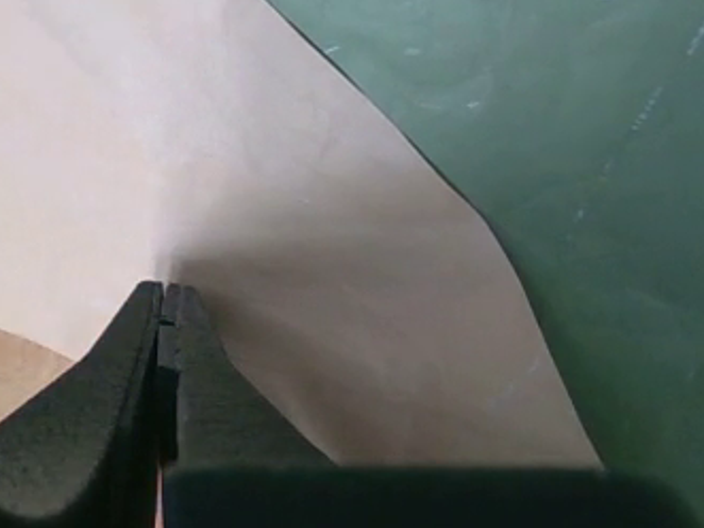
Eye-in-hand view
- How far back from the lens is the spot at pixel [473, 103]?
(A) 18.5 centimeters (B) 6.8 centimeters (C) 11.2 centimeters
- C
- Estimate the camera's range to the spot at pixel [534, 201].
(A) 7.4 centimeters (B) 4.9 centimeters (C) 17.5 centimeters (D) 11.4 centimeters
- D
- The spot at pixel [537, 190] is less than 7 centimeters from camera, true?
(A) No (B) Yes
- A
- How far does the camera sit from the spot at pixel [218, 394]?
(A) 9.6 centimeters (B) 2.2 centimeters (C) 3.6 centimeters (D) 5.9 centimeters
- A
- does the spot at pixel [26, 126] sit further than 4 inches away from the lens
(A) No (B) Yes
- B
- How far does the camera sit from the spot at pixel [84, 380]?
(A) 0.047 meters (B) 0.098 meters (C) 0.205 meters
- B
